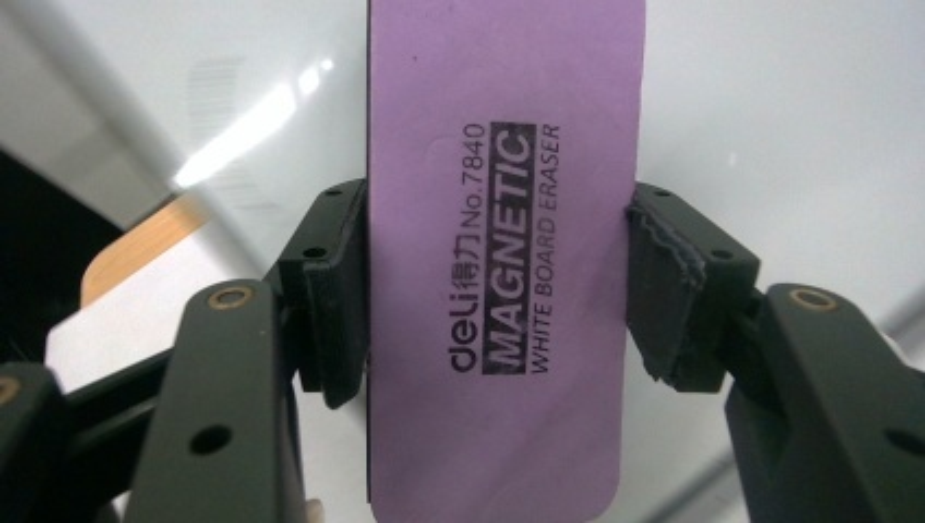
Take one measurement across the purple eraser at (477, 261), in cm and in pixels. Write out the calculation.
Actual size ≈ 5.3 cm
Edges: (371, 261), (625, 261)
Size in the image = 625 − 371 = 254 px
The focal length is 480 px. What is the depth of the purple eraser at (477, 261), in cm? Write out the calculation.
Distance = focal length × actual size ÷ size in the image = 480 × 5.3 ÷ 254 = 10.0 cm
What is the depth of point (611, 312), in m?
0.101
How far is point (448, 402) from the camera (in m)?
0.097
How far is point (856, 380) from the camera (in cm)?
5.7
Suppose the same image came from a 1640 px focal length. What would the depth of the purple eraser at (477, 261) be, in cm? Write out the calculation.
Distance = focal length × actual size ÷ size in the image = 1640 × 5.3 ÷ 254 = 34.2 cm
